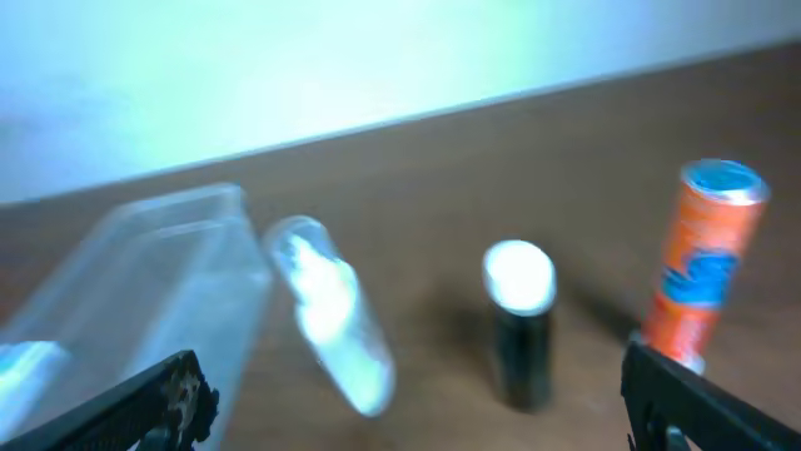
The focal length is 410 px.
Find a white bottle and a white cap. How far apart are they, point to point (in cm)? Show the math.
White bottle: at (338, 325), depth: about 21.9 cm
White cap: at (518, 267), depth: about 19.4 cm
Offset across the image: about 9.6 cm
Depth offset = 21.9 - 19.4 = 2.5 cm
Straight-line distance = sqrt(offset across the image^2 + depth offset^2) = sqrt(9.6^2 + 2.5^2) = 9.9 cm
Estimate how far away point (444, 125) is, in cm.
56.8
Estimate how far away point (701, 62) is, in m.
0.54
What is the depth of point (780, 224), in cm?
31.0
